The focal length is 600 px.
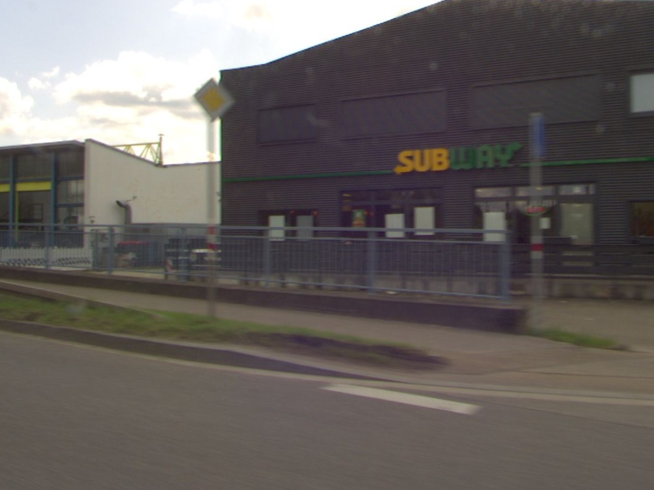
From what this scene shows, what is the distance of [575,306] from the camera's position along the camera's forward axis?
12423 mm

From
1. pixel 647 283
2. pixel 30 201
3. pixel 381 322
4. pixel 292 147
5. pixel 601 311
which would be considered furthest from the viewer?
pixel 30 201

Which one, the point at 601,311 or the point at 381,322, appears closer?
the point at 381,322

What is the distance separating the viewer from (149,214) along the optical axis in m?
34.9

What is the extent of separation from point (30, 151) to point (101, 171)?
4.68 meters

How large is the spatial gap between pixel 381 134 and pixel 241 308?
10.6m

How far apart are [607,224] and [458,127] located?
16.9 ft

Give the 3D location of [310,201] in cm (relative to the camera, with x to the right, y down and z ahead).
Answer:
(-52, -143, 2041)

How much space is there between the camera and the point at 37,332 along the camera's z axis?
8124 mm

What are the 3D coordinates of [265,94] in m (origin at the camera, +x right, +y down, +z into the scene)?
(-2.14, -5.14, 21.19)

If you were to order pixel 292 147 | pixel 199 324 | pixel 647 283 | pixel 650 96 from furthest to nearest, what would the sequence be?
pixel 292 147 > pixel 650 96 > pixel 647 283 > pixel 199 324

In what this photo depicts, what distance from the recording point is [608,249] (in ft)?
43.7

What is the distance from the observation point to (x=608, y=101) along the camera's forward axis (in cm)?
1585

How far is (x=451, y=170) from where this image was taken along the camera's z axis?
59.1 ft

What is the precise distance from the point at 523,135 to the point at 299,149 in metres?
7.57

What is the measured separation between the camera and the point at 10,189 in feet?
113

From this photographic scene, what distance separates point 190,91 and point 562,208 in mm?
12431

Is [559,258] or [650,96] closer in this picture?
[559,258]

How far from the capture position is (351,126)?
19652mm

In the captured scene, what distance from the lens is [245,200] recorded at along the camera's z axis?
21714 mm

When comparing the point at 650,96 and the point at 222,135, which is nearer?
the point at 650,96

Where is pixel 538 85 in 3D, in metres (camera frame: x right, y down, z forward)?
(6.19, -4.46, 16.81)

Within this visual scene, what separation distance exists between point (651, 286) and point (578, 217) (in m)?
3.87
